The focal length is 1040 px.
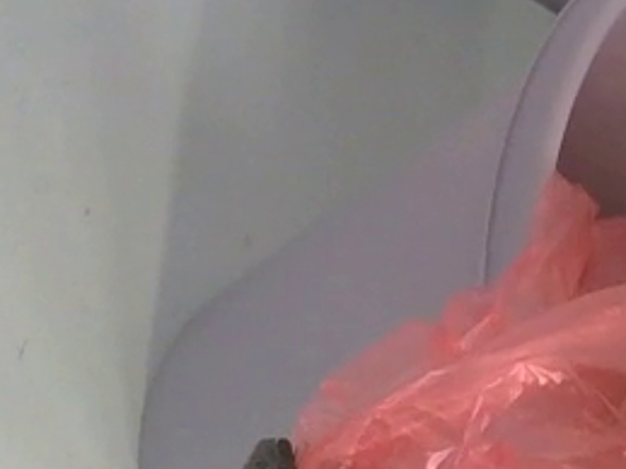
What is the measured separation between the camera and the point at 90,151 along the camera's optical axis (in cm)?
45.4

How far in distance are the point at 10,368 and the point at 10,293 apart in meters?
0.031

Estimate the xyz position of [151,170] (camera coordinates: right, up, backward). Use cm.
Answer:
(-7.2, 2.7, -46.7)

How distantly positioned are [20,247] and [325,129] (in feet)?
0.550

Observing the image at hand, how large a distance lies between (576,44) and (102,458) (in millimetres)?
273

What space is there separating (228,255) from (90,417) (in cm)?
10.0

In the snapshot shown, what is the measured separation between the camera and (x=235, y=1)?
0.515 metres

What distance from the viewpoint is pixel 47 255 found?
17.01 inches

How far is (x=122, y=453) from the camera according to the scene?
16.70 inches

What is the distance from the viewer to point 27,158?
0.439 meters

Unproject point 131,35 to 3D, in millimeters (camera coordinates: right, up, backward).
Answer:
(-82, 88, -480)

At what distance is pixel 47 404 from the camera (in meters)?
0.414

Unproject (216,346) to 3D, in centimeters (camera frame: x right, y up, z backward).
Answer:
(-3.7, -4.3, -39.3)

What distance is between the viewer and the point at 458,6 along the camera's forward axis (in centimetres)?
59.0

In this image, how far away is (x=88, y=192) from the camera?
0.449 metres

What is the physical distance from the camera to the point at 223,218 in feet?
1.571
